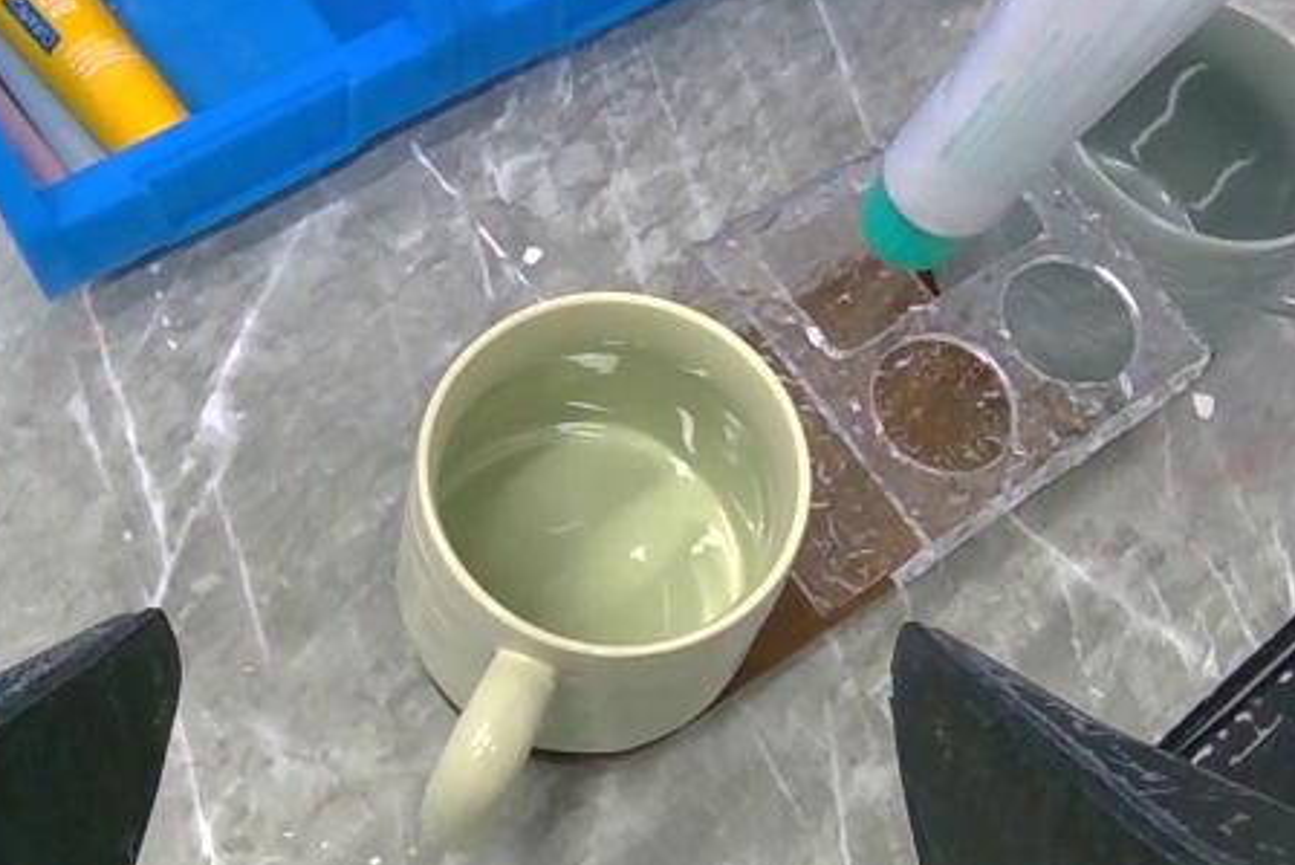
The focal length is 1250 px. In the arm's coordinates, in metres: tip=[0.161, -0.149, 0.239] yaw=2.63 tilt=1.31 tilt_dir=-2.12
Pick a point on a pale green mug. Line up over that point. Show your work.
Pale green mug: at (614, 464)
Spot straight below the gripper: (476, 830)
Offset right in the image ≈ 0.038 m
Offset up in the image ≈ 0.111 m
Image right, in the arm's axes = (cos(yaw), sin(yaw)) = (cos(2.63), sin(2.63)) = (-0.872, 0.490)
Image up, in the arm's axes = (-sin(yaw), cos(yaw)) = (-0.490, -0.872)
Move = offset right × image right + offset up × image up = 0.038 × (-0.872, 0.490) + 0.111 × (-0.490, -0.872) = (-0.088, -0.078) m
Goal = tip + move = (0.161, -0.149) + (-0.088, -0.078) = (0.073, -0.227) m
Length of the move = √((-0.088)² + (-0.078)²) = 0.118 m
Already lined up (within 0.02 m)? 0.118 ≥ 0.02, so no
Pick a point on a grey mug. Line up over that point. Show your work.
Grey mug: at (1218, 166)
Spot straight below the gripper: (476, 830)
Offset right in the image ≈ 0.228 m
Offset up in the image ≈ 0.214 m
Image right, in the arm's axes = (cos(yaw), sin(yaw)) = (cos(2.63), sin(2.63)) = (-0.872, 0.490)
Image up, in the arm's axes = (-sin(yaw), cos(yaw)) = (-0.490, -0.872)
Move = offset right × image right + offset up × image up = 0.228 × (-0.872, 0.490) + 0.214 × (-0.490, -0.872) = (-0.304, -0.075) m
Goal = tip + move = (0.161, -0.149) + (-0.304, -0.075) = (-0.143, -0.224) m
Length of the move = √((-0.304)² + (-0.075)²) = 0.313 m
Already lined up (within 0.02 m)? 0.313 ≥ 0.02, so no
